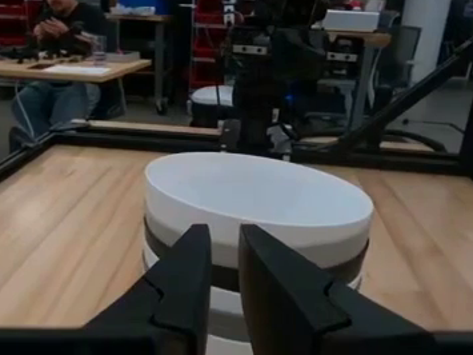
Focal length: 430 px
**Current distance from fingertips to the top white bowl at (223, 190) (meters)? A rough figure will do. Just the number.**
0.19

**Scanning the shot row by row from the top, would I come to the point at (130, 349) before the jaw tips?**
no

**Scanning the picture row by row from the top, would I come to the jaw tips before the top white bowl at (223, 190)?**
no

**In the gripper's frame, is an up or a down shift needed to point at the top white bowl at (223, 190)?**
down

